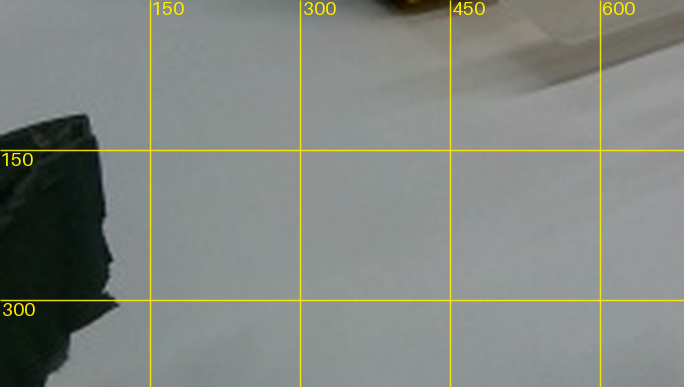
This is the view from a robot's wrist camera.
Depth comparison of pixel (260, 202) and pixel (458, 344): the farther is pixel (260, 202).
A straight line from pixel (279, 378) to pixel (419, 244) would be 5.5 centimetres long.
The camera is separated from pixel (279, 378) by 16.7 centimetres.
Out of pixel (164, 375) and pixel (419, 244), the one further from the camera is pixel (419, 244).
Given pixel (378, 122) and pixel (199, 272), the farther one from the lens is pixel (378, 122).
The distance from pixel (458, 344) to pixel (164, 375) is 7.0 centimetres.
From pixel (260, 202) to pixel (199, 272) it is 3.1 centimetres.
